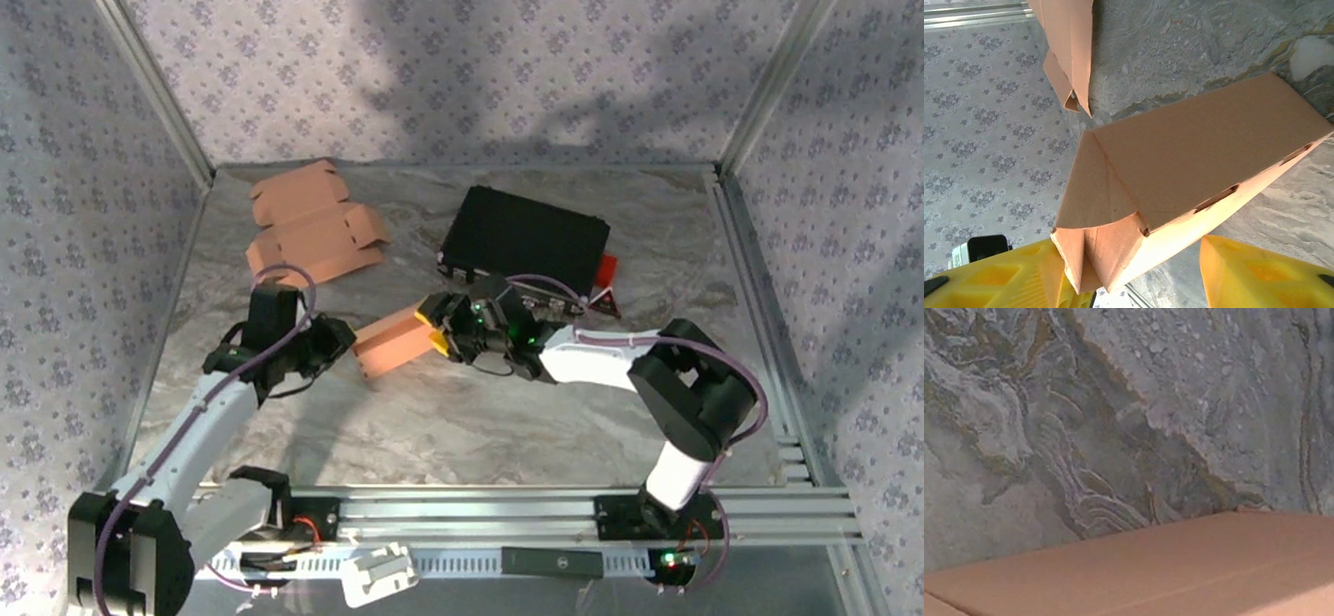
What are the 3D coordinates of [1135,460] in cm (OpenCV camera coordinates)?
(0.2, 0.0, 22.8)

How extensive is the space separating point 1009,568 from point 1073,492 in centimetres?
4.2

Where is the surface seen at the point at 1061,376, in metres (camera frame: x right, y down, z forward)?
(-0.022, -0.028, 0.207)

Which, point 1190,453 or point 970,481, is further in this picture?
point 1190,453

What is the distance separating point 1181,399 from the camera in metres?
0.241

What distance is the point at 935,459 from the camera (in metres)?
0.180

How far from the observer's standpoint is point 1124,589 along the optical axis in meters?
0.142

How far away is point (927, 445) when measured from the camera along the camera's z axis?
17.9cm

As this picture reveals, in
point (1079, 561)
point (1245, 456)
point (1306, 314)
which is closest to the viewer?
point (1079, 561)

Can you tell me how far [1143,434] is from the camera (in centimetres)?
23.0

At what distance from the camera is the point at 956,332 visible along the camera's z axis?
0.184 m

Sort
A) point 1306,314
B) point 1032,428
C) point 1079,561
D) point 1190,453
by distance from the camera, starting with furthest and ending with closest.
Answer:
point 1306,314, point 1190,453, point 1032,428, point 1079,561

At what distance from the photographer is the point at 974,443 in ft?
0.617

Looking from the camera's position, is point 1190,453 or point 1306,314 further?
point 1306,314

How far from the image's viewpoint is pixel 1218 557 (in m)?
0.172

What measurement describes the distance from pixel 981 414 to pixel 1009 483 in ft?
0.075

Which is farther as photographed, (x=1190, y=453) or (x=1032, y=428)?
(x=1190, y=453)

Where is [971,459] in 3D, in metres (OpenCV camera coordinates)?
(-0.047, 0.000, 0.187)

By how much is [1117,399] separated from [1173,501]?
0.153ft

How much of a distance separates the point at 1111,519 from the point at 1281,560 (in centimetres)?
7.6

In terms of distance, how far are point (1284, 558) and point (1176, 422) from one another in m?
0.089

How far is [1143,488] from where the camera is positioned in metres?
0.231

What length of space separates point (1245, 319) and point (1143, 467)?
3.17 inches
